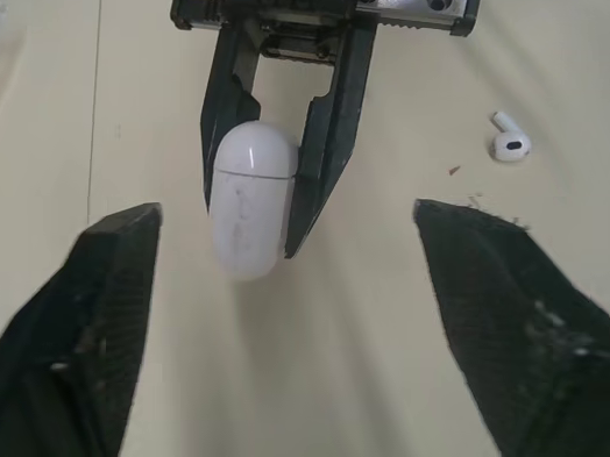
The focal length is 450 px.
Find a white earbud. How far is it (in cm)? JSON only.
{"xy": [512, 143], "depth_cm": 22.0}
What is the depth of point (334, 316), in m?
0.21
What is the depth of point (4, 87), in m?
0.40
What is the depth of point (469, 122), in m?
0.24
